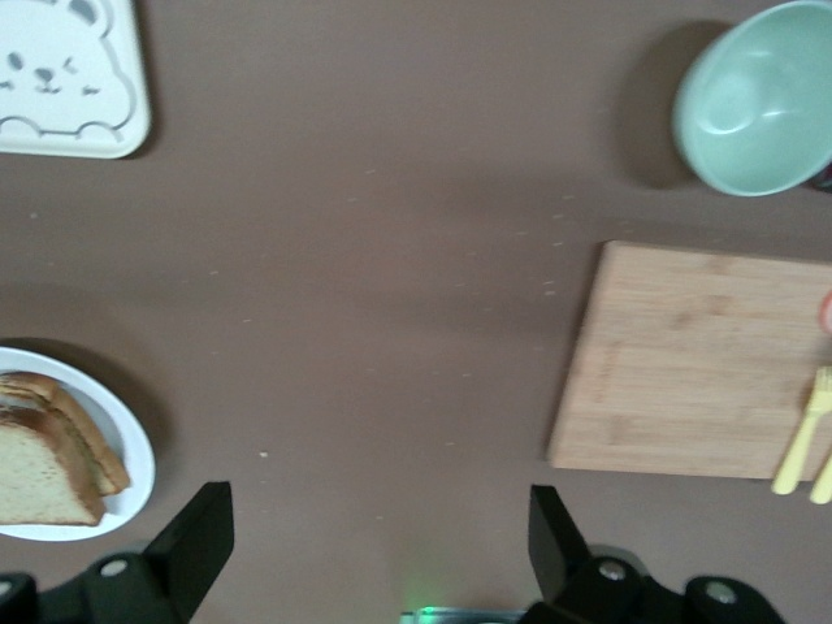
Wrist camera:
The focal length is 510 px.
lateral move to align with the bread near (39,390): left 0.317 m
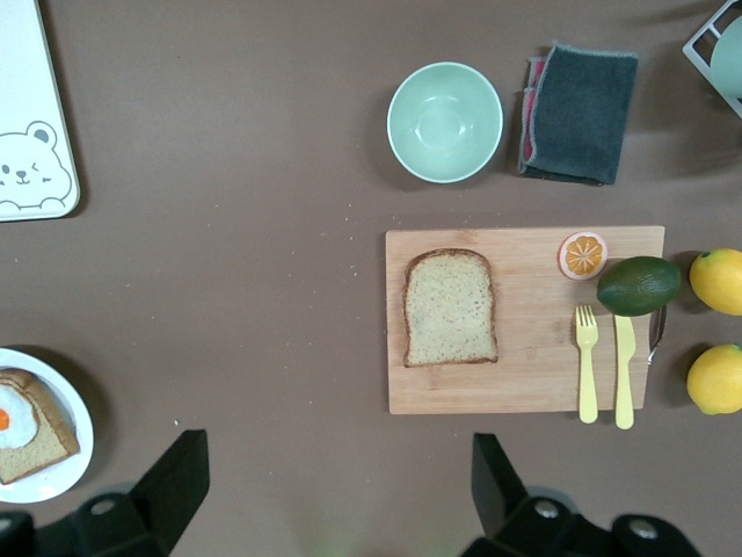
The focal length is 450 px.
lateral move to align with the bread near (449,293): right 0.105 m
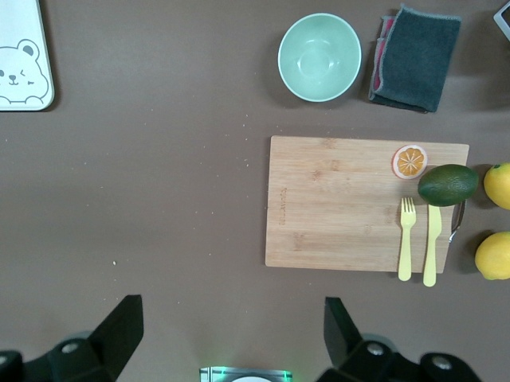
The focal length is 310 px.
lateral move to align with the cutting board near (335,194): right 0.150 m
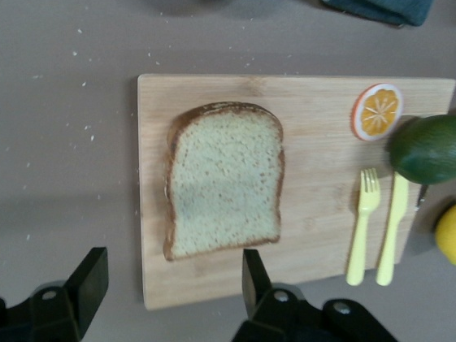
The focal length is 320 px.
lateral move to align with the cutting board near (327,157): right 0.142 m
